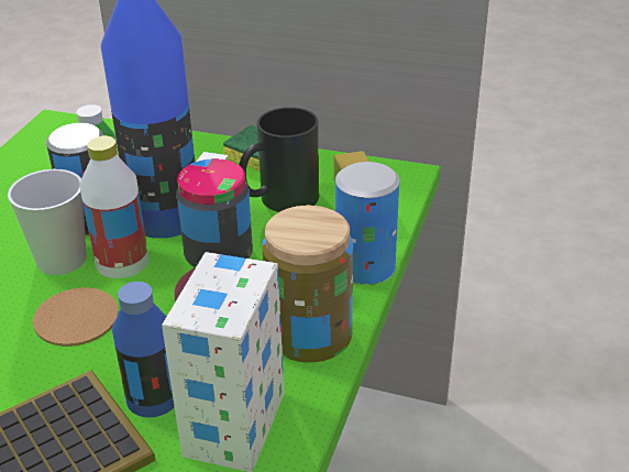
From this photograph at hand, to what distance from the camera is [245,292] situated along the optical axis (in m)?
0.74

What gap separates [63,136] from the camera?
40.51 inches

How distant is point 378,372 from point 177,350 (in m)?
1.08

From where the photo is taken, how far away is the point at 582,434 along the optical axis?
1.70 m

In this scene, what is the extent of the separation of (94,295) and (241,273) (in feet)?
0.94

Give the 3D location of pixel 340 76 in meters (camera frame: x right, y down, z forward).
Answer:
(0.039, -0.247, 1.415)

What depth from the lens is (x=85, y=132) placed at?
40.79 inches

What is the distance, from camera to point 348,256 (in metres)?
0.84

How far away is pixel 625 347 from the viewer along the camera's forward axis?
188.1 cm

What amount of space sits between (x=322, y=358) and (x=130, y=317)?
20.6cm

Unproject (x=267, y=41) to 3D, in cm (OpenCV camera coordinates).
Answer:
(-7.3, -30.4, 141.8)

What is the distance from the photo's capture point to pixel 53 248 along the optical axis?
98.9 centimetres

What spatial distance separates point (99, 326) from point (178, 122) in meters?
0.24

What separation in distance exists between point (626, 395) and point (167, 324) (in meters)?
1.30

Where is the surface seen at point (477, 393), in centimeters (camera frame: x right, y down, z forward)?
(31.5, 30.5, 178.0)

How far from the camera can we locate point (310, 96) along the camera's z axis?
4.762 ft

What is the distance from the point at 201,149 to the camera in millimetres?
1239

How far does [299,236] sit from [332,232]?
31 mm
